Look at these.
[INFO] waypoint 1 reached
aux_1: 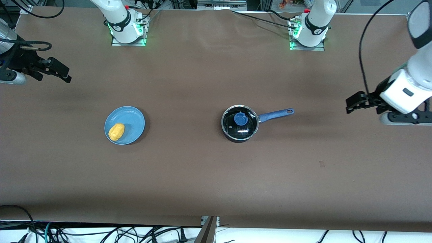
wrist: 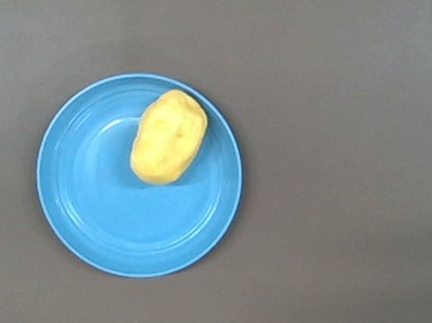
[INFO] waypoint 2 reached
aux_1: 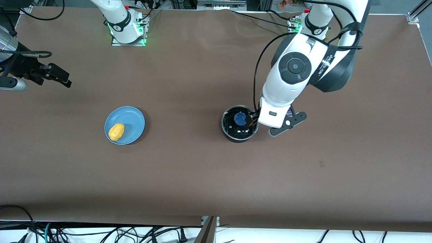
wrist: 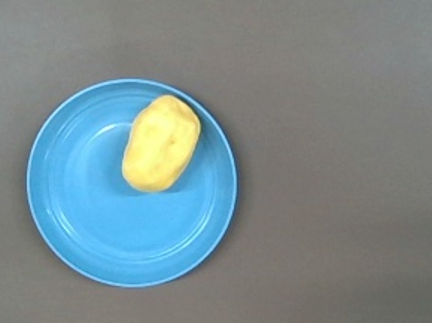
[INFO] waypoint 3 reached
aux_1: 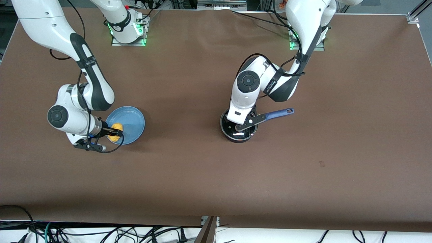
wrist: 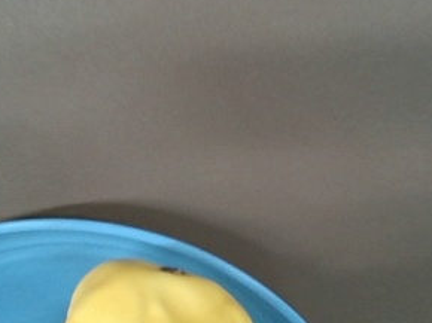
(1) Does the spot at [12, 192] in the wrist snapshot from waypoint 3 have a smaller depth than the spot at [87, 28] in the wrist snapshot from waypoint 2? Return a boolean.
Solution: True
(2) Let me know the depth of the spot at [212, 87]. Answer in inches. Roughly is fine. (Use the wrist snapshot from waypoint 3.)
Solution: Approx. 7 inches.
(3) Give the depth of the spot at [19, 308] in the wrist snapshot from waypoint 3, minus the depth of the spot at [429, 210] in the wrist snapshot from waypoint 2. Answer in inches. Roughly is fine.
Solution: -15 inches.
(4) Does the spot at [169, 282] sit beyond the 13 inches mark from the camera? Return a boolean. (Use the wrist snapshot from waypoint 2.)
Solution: True
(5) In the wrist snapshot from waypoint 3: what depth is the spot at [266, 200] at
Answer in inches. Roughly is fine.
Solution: Approx. 7 inches.
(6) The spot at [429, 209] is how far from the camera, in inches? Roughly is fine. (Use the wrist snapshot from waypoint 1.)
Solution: Approx. 23 inches.
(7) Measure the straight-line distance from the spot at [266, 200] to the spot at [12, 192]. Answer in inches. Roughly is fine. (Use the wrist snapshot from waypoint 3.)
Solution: Approx. 3 inches.
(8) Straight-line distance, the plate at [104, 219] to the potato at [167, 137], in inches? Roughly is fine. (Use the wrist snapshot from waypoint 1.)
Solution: Approx. 5 inches.
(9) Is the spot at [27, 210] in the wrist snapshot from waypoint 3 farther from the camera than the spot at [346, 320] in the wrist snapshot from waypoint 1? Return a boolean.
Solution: False
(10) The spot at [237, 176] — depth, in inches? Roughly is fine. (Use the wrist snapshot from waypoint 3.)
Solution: Approx. 7 inches.
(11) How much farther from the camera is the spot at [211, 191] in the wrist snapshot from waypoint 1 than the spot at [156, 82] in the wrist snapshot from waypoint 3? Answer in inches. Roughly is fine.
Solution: 16 inches.
